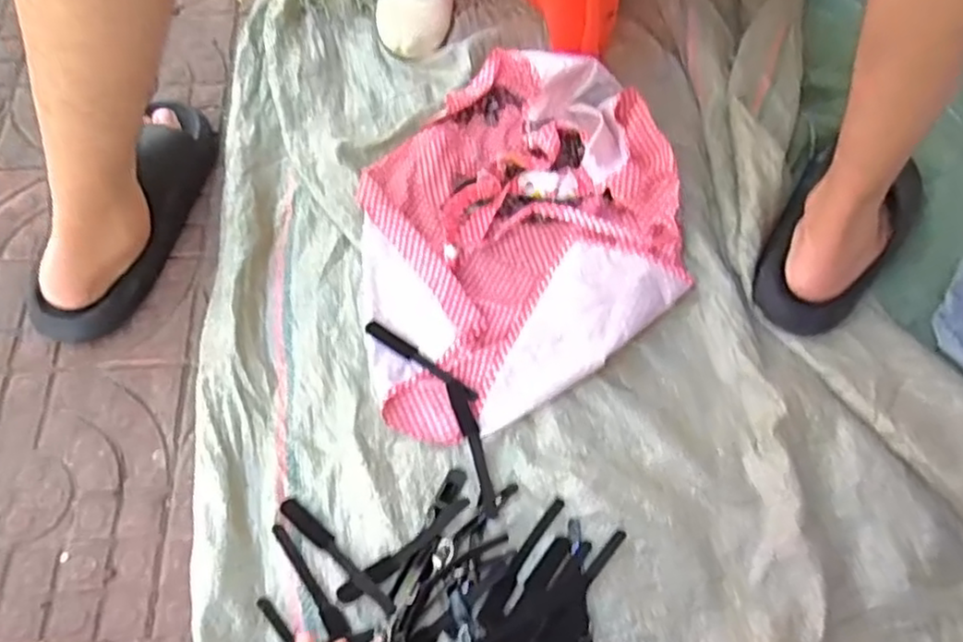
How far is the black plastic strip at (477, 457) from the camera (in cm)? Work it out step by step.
Endpoints: (455, 379), (495, 517)
Physical size ≈ 13.2 cm
Apparent size = √((495 − 455)² + (517 − 379)²) = 144 px
Focal length ≈ 680 px
Distance from the camera = focal length × physical size ÷ apparent size = 680 × 13.2 ÷ 144 = 62.3 cm
